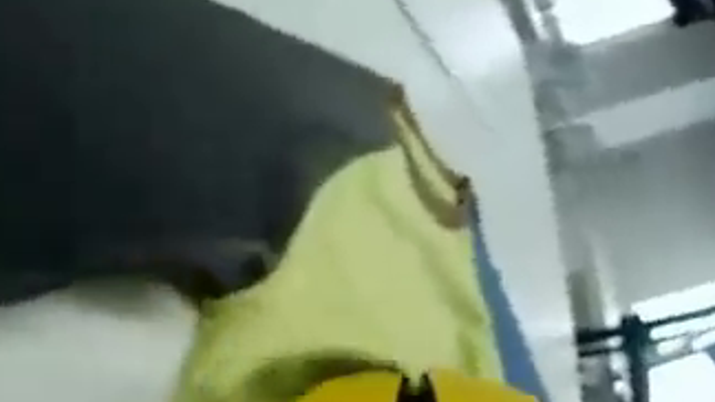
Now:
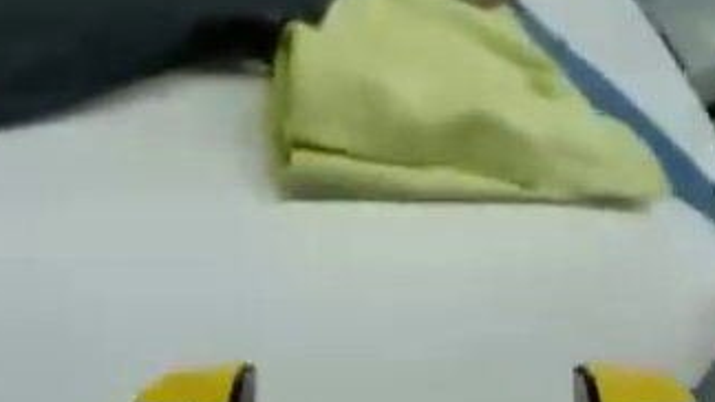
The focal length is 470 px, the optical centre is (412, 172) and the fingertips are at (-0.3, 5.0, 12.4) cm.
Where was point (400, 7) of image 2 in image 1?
[372, 213]
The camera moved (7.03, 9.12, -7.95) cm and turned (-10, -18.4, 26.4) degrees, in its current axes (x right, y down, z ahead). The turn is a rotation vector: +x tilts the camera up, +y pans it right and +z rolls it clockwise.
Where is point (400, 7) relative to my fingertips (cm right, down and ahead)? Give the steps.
Match in image 1: (372, 213)
Lens distortion: small
Without the rotation = (372, 213) rotated by (10, 18.4, -26.4) degrees = (524, 112)
Disparity in x = 524 − 400 = 124 px
Pixels from centre = 524 − 412 = 112 px
Depth = (focal length × move right − pixels from centre × move ahead) / disparity = (470 × 7.03 − 112 × (-7.95)) / 124 = (3304.1 − (-890.4)) / 124 = 4194.5 / 124 = 33.8 cm
Right of the camera ≈ -0.9 cm
Down from the camera ≈ -12.4 cm
From the fingertips = (right, down, depth) − fingertips = (-0.9, -12.4, 33.8) − (-0.3, 5.0, 12.4) = (-0.6, -17.4, 21.4) cm
Would the fingertips close on that exact spot? no
